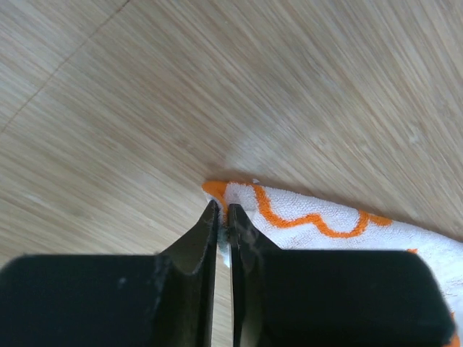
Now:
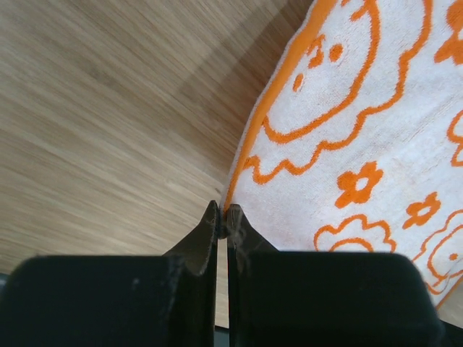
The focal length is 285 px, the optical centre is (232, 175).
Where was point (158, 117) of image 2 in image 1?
hidden
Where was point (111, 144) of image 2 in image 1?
hidden
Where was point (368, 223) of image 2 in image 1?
out of view
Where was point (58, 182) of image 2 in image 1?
out of view
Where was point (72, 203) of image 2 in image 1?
out of view
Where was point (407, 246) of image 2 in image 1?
out of view
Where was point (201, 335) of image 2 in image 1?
on the gripper
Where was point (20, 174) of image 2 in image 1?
out of view
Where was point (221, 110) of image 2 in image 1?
hidden
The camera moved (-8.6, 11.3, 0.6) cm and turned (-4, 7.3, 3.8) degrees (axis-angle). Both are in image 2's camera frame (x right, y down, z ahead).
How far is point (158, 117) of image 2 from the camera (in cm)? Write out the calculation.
Same point in image 1: hidden, so can't triangulate
Depth ≈ 16.7 cm
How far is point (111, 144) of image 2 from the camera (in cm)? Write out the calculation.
Same point in image 1: hidden, so can't triangulate
Depth ≈ 16.7 cm
